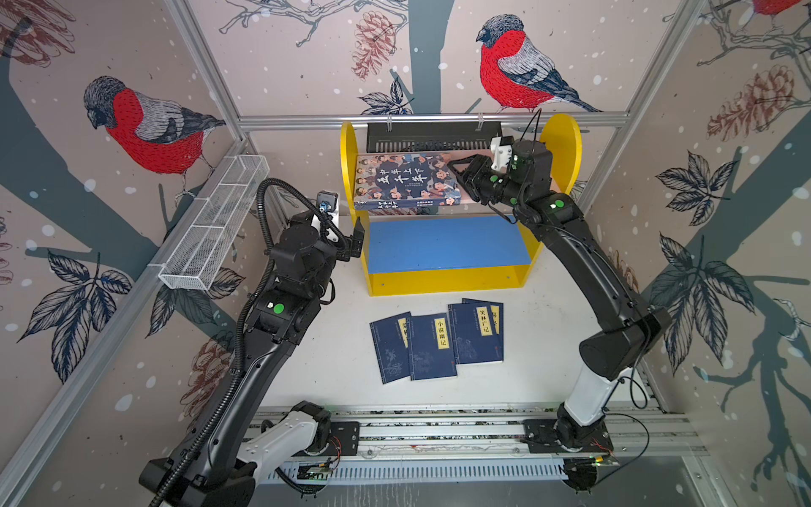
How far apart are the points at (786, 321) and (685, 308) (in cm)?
21.2
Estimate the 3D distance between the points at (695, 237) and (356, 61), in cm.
95.9
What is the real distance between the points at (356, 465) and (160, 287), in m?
0.584
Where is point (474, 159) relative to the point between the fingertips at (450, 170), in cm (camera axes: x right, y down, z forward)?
3.9, -0.3, -7.6
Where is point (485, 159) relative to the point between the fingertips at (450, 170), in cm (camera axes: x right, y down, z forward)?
5.9, 0.3, -9.6
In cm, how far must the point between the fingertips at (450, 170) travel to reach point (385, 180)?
15.4
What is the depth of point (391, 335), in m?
0.914
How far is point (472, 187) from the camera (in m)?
0.634
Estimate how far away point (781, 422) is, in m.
0.567
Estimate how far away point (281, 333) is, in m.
0.435
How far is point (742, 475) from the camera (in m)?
0.648
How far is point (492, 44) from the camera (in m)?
0.821
